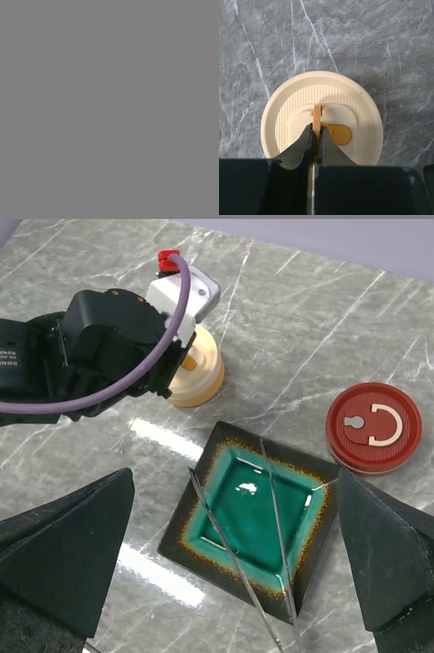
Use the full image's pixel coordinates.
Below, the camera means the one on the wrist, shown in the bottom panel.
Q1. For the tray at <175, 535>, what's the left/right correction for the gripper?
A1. Best guess: 3.6 inches to the left.

